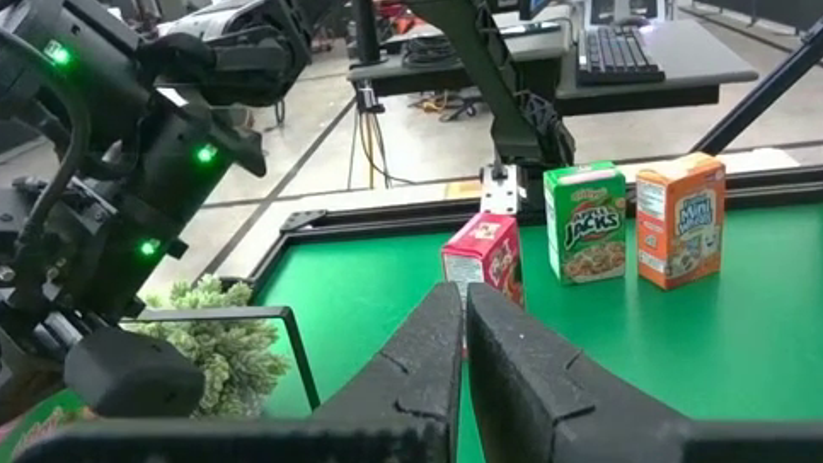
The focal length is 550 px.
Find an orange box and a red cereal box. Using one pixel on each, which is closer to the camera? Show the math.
Orange box: pixel (682, 186), depth ≈ 51.9 cm
Red cereal box: pixel (481, 252), depth ≈ 45.9 cm
Comparison: 45.9 < 51.9
Closer: red cereal box
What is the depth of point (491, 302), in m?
0.095
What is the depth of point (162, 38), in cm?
28.0
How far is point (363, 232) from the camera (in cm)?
78.0
